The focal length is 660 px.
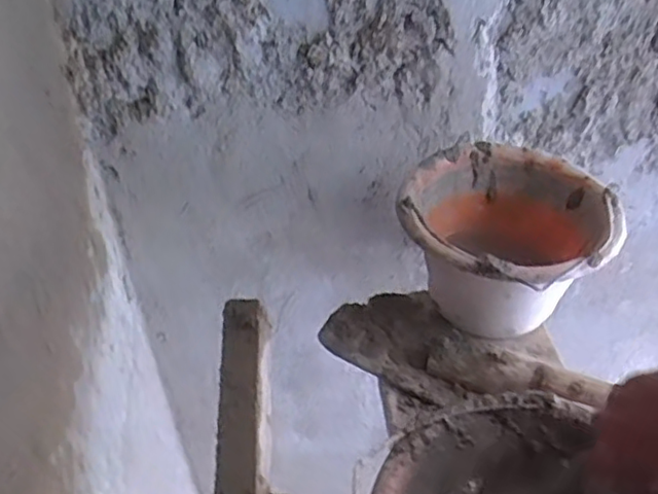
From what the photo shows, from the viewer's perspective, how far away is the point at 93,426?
79.2 cm

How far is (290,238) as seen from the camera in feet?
3.316

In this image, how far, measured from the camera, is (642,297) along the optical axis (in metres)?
1.235

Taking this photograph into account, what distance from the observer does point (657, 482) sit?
458 mm

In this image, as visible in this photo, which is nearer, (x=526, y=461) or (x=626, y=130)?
(x=526, y=461)

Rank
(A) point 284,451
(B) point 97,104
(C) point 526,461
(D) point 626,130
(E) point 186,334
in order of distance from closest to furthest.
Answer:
(C) point 526,461 → (B) point 97,104 → (D) point 626,130 → (E) point 186,334 → (A) point 284,451

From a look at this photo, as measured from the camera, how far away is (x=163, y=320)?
1.119 metres

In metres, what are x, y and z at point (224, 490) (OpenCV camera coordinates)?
(-0.112, 0.260, 0.709)

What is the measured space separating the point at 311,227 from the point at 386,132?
7.64 inches

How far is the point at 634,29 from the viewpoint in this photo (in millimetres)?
868

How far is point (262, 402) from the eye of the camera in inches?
31.76

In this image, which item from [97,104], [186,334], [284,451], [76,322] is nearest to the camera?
[76,322]

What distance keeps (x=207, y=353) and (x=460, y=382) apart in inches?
21.31

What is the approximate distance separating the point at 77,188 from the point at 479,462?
1.821 feet

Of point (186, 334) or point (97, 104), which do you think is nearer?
point (97, 104)

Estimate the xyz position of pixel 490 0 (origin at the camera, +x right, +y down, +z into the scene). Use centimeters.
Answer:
(19.7, -30.0, 80.6)

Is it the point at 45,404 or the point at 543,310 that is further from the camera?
the point at 543,310

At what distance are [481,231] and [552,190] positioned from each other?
10.8 centimetres

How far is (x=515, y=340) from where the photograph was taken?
0.840 m

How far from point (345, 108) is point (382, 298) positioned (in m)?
0.259

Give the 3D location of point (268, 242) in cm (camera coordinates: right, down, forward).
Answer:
(-9.2, -0.7, 101.2)

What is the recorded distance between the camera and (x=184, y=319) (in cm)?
111.0

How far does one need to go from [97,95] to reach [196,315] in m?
0.413
